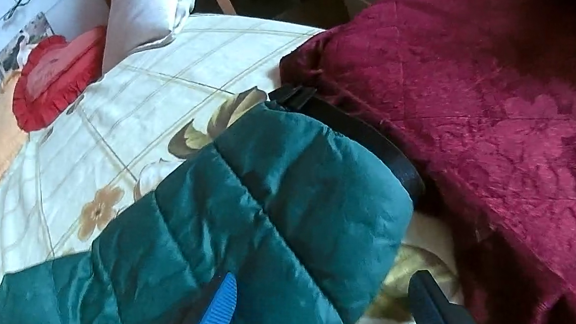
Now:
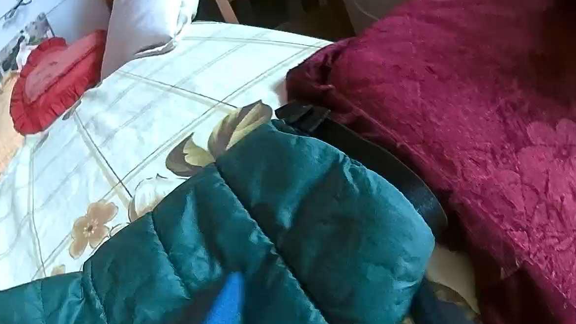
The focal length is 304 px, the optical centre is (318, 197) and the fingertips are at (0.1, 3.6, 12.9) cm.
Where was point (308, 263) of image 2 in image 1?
[294, 221]
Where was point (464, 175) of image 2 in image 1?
[441, 147]
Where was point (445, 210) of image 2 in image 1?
[423, 178]
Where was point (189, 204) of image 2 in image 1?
[188, 178]
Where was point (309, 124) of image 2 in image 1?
[297, 102]
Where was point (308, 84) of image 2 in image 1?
[300, 70]
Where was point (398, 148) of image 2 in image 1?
[381, 124]
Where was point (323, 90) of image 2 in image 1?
[313, 75]
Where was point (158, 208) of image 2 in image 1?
[160, 186]
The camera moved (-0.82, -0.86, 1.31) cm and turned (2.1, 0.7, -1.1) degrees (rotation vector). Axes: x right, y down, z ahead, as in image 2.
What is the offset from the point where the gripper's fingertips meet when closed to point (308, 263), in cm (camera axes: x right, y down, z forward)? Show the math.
Match in image 1: (294, 221)
Lens distortion: small
With the camera's turn undone = (294, 221) rotated by (-2.1, -0.7, 1.1) degrees = (290, 232)
Shift in y = 232 − 263 = -31 px
Pixels from centre = 232 − 197 = 35 px
Depth = (focal length × move down − pixels from centre × move ahead) ÷ shift = (304 × (-0.86) − 35 × 1.31) ÷ (-31) = (-261.44 − 45.85) ÷ (-31) = -307.29 ÷ (-31) = 9.9 cm
Right of the camera = (x − centre x) × depth ÷ focal length = (308 − 318) × 9.9 ÷ 304 = -0.3 cm
Down from the camera = (y − centre y) × depth ÷ focal length = (263 − 197) × 9.9 ÷ 304 = 2.1 cm
Offset = (right, down, depth) − fingertips = (-0.3, 2.1, 9.9) − (0.1, 3.6, 12.9) = (-0.4, -1.5, -3.0) cm
Between the fingers? no
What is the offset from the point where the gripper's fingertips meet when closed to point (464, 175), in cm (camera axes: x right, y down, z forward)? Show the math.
Match in image 1: (441, 147)
Lens distortion: too large to triangulate
Estimated depth ≈ 13.5 cm
Right of the camera ≈ 7.1 cm
Down from the camera ≈ -1.1 cm
Offset = (right, down, depth) − fingertips = (7.1, -1.1, 13.5) − (0.1, 3.6, 12.9) = (7.0, -4.7, 0.6) cm
Between the fingers? no
